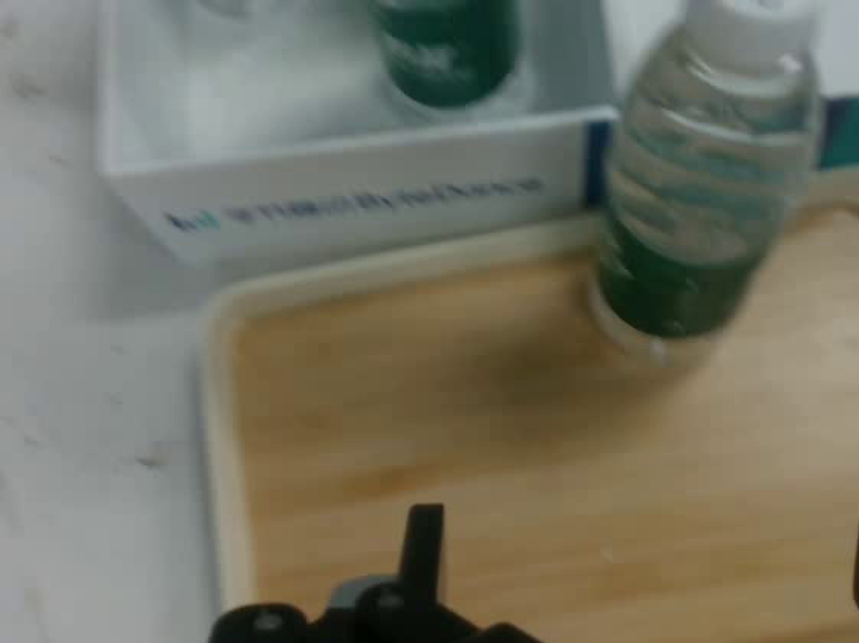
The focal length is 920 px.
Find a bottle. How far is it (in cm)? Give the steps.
Location: (712, 156)
Edges: (615, 144), (797, 202)
Size in the image = √((797 - 615)² + (202 - 144)²) = 191 px
True size ≈ 5.8 cm
Distance = focal length · true size / size in the image = 920 · 5.8 / 191 = 27.9 cm
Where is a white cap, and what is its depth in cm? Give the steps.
Location: (740, 34)
Edges: (688, 35), (815, 35)
Size in the image = 815 - 688 = 127 px
True size ≈ 3.0 cm
Distance = focal length · true size / size in the image = 920 · 3.0 / 127 = 21.7 cm
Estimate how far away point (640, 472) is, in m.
0.37
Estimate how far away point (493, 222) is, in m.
0.40
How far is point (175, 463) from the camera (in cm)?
38.7
